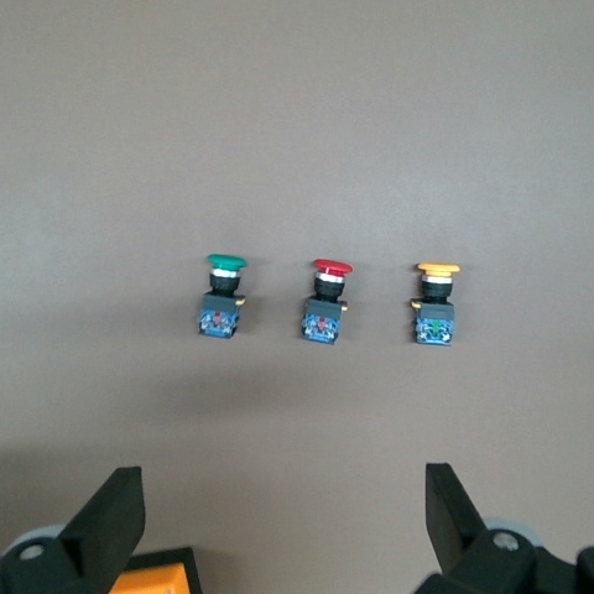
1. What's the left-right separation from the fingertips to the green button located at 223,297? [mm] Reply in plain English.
From here, 75 mm left.
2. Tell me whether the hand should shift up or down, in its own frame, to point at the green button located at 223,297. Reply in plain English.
The gripper should go up.
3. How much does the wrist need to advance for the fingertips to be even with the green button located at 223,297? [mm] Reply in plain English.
About 301 mm, forward only.
